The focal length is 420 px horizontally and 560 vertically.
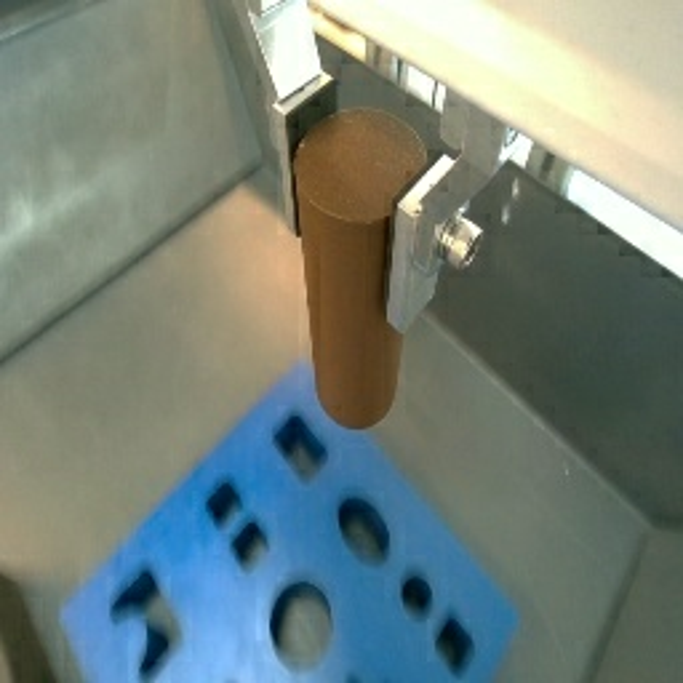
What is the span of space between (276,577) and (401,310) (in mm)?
227

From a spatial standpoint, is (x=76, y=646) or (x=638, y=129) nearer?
(x=638, y=129)

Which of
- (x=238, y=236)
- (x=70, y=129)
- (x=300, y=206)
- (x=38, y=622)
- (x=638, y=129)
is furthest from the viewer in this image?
(x=238, y=236)

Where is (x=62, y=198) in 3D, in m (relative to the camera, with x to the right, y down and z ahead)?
(-0.293, -0.116, 0.445)

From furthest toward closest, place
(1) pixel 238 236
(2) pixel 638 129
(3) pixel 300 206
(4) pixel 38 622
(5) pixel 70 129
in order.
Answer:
(1) pixel 238 236 → (5) pixel 70 129 → (4) pixel 38 622 → (3) pixel 300 206 → (2) pixel 638 129

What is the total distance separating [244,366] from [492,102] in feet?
1.276

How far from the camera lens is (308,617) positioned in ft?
1.045

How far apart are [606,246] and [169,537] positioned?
357mm

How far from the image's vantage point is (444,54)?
8.0cm

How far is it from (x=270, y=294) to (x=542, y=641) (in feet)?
1.186

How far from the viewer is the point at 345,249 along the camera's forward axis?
12.1 centimetres

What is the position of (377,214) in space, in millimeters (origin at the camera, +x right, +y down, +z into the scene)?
(12, -26, 115)

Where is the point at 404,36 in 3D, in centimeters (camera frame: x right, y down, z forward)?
(1.4, -4.7, 8.4)

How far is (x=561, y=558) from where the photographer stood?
356 mm

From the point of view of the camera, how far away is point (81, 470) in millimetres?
389

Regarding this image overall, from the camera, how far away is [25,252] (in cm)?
43.7

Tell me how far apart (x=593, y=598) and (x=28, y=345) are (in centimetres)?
58.3

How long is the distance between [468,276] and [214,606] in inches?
11.98

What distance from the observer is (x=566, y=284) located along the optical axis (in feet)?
1.080

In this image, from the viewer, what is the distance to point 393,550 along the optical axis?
30.9 centimetres

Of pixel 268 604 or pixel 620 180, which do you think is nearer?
pixel 620 180

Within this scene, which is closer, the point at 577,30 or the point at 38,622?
the point at 577,30

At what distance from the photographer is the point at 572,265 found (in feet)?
1.047
